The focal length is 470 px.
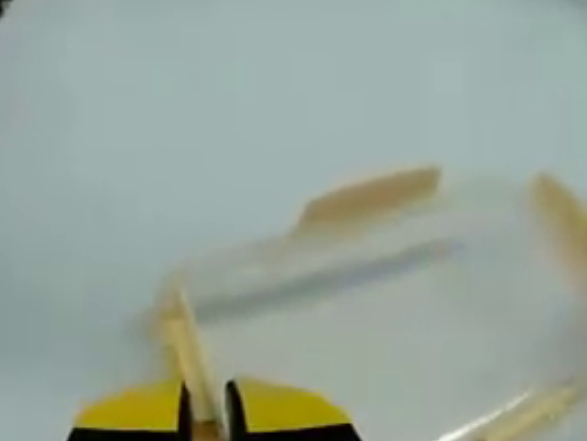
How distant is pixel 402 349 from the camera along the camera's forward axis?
203mm

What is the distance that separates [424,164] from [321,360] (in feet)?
0.553

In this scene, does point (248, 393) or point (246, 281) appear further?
point (246, 281)

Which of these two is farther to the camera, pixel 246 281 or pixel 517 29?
pixel 517 29

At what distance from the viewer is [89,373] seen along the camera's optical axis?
0.603ft

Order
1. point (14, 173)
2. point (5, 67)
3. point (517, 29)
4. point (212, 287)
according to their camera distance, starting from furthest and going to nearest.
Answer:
point (517, 29)
point (5, 67)
point (14, 173)
point (212, 287)

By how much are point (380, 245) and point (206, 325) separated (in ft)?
0.329

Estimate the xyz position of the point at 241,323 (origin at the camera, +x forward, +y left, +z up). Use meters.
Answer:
(0.206, 0.022, -0.046)

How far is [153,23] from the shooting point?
0.460 metres

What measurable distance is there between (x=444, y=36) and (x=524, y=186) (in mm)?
262

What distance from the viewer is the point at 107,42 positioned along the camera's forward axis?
42.0cm

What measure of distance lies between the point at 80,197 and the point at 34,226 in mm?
35

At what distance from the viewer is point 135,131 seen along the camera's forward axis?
0.312m

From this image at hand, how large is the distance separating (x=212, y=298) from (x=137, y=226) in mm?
69

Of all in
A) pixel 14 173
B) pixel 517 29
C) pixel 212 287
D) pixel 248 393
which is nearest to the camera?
pixel 248 393

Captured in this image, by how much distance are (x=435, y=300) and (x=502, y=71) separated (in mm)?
315

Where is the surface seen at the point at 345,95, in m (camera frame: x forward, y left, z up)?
(0.367, -0.043, 0.098)

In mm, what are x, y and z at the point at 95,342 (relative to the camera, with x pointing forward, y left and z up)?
(195, 87, -58)

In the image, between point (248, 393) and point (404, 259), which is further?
point (404, 259)

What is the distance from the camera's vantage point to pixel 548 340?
20.9cm

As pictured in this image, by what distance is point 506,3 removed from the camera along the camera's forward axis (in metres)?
0.629

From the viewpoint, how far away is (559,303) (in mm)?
226

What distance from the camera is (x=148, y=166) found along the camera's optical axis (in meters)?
0.287
